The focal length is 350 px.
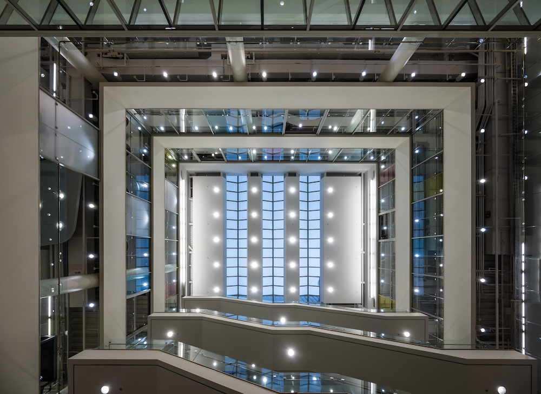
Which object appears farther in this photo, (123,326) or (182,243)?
(182,243)

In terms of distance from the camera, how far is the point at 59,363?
9219mm

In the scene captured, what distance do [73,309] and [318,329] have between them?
7.12m

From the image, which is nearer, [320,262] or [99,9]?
[99,9]

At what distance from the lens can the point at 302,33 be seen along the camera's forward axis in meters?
5.06

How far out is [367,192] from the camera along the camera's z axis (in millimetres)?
22047

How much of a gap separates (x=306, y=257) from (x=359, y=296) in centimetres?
436

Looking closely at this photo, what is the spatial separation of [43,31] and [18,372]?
7.13 m

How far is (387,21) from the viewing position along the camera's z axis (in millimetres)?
4980

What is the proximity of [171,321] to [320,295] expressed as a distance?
13.2 meters

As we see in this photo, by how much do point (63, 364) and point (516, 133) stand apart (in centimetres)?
1634

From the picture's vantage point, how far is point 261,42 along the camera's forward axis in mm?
8688

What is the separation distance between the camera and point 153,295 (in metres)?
14.8

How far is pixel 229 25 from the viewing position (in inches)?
198

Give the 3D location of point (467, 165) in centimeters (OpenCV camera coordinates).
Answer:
(650, -105, 1146)

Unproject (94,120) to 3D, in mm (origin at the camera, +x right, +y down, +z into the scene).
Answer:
(-5733, -2500, 11328)

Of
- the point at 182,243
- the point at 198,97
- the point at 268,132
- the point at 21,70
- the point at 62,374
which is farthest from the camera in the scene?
the point at 182,243

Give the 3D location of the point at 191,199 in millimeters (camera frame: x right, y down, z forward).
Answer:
(-5233, 196, 22906)

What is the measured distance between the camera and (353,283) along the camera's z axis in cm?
2244

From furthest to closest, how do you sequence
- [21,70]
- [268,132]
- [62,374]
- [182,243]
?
[182,243], [268,132], [62,374], [21,70]

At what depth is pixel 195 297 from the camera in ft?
53.6

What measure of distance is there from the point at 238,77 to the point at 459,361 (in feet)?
30.2

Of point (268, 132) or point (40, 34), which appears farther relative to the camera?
point (268, 132)
